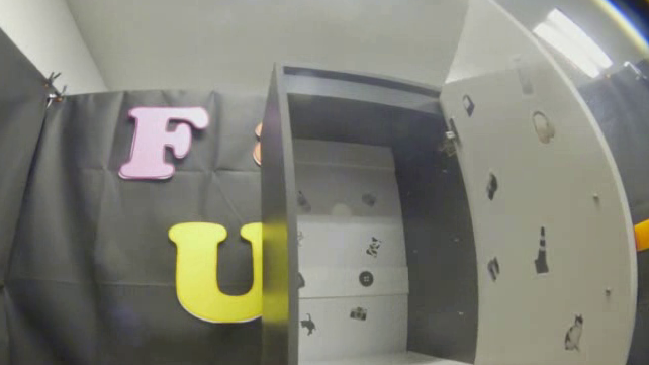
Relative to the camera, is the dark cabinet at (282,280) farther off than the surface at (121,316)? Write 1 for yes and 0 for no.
0
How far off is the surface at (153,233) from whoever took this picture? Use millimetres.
~787 mm
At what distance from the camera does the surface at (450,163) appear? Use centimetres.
~67 cm
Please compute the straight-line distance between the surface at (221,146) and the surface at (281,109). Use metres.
~0.56 m
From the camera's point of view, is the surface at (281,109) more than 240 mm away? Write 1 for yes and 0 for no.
1
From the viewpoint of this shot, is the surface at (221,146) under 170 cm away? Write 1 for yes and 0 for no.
1
